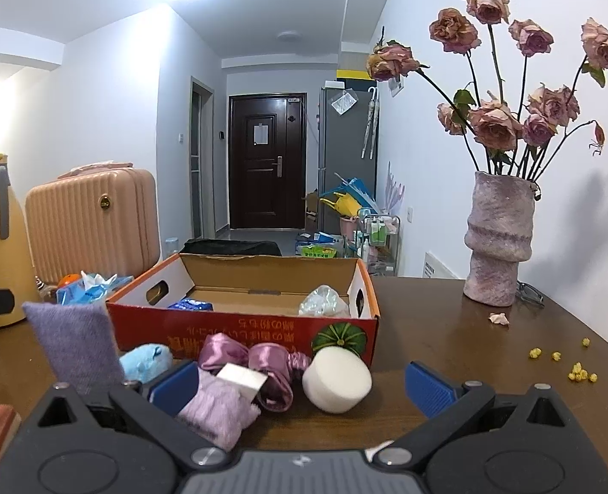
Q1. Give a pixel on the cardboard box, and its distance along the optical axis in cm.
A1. (x=243, y=328), 32.5 cm

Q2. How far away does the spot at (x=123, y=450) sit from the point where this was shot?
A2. ~4.6 cm.

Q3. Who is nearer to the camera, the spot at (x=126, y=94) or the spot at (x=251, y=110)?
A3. The spot at (x=126, y=94).

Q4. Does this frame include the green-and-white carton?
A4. Nope.

